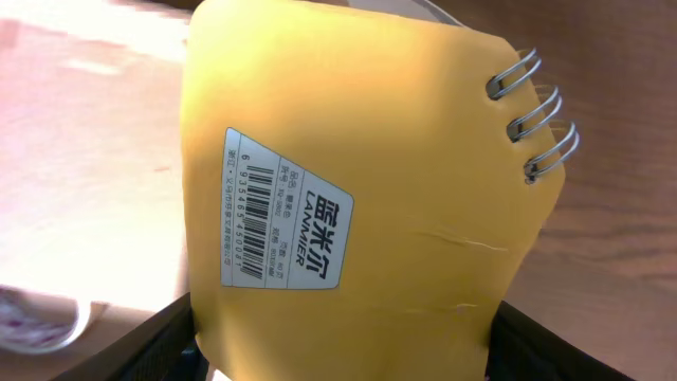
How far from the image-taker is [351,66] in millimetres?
62

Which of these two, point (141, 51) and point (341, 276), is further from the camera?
point (141, 51)

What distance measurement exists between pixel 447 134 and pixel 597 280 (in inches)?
12.65

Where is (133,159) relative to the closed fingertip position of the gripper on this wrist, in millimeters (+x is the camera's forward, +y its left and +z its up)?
(66, 95, 49)

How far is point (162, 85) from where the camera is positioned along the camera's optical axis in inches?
6.28

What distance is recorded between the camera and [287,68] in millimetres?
63

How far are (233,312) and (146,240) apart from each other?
11.1 cm

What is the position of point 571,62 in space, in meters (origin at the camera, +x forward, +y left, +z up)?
(0.245, -0.170, 0.091)

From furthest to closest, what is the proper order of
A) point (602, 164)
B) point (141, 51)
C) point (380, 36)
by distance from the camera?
1. point (602, 164)
2. point (141, 51)
3. point (380, 36)

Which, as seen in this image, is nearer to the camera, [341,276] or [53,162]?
[341,276]

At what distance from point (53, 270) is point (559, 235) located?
0.341m

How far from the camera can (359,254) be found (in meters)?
0.069

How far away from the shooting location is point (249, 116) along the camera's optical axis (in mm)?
65

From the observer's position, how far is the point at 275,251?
2.79 inches

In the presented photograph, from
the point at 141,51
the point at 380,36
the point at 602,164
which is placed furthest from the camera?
the point at 602,164

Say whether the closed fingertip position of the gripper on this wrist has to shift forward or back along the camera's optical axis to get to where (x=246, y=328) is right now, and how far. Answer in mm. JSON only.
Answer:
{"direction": "back", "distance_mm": 17}

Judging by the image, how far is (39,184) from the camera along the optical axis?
159 mm

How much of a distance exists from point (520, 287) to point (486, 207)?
0.274 meters

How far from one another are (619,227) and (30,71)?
0.402 m

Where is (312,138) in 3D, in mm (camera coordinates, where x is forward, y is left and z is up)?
(64, 4, 9)

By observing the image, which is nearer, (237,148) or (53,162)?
(237,148)

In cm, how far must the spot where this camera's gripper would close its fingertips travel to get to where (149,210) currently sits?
11.5

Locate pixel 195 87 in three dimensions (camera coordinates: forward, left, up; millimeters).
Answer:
(67, 27, 20)

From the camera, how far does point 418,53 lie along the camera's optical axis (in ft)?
0.198

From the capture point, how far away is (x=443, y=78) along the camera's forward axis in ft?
0.198

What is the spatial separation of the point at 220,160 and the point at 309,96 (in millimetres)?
22

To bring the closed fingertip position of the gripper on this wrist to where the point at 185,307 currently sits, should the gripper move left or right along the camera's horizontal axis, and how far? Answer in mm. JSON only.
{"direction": "left", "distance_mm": 38}
